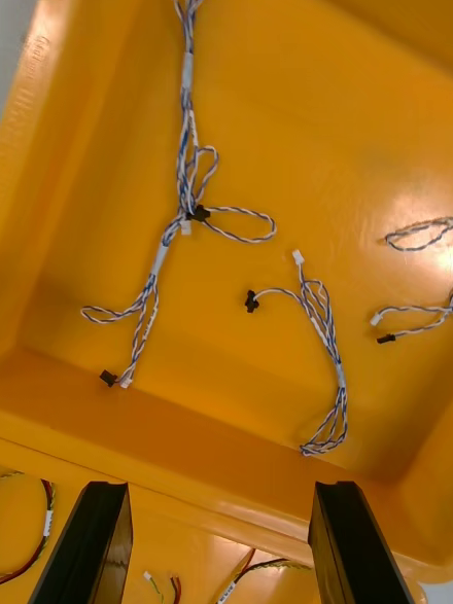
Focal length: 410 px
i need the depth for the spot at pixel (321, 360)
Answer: 28.3 centimetres
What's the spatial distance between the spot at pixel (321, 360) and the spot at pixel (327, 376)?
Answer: 1.3 centimetres
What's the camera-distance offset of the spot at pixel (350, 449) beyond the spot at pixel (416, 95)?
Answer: 6.4 centimetres
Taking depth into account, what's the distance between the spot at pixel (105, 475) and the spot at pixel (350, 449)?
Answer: 18.0 centimetres
